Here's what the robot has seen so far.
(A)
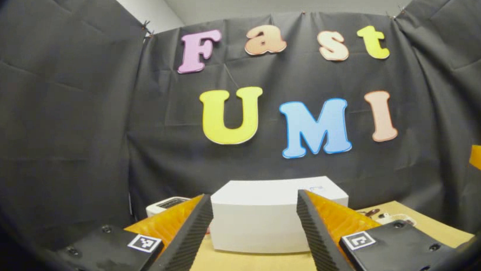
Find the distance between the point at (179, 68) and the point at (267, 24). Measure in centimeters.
67.6 cm.

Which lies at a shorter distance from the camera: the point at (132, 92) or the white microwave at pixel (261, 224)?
The white microwave at pixel (261, 224).

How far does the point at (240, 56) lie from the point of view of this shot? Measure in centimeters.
104.6 cm.

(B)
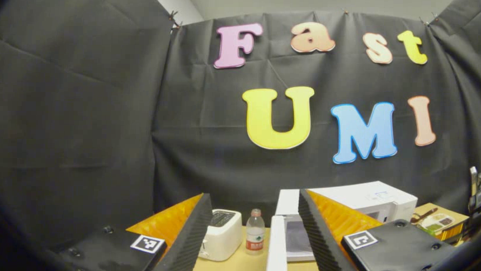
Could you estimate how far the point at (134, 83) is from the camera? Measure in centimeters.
82.6 cm.

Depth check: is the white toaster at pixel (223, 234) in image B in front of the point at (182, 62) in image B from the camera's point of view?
Yes.

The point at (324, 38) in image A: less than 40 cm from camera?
No.

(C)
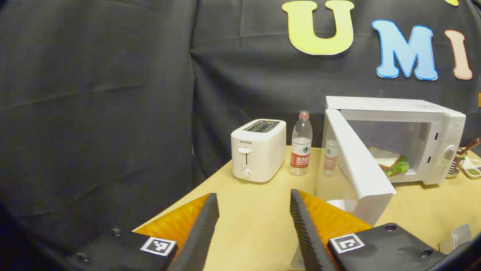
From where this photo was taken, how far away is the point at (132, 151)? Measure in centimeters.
68.5 cm.

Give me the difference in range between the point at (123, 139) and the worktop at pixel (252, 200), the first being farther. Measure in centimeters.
14.4 cm.

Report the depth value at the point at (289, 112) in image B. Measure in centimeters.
87.0 cm.

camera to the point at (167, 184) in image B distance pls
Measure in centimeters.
92.5 cm.

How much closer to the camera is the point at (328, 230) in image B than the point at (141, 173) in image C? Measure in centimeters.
64.4 cm.

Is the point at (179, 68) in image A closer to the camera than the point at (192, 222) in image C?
No.

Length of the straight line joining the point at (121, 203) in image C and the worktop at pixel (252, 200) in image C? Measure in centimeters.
57.3 cm.

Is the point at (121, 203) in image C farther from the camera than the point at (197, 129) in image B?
No.

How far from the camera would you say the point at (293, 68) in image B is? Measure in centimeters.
90.5 cm.

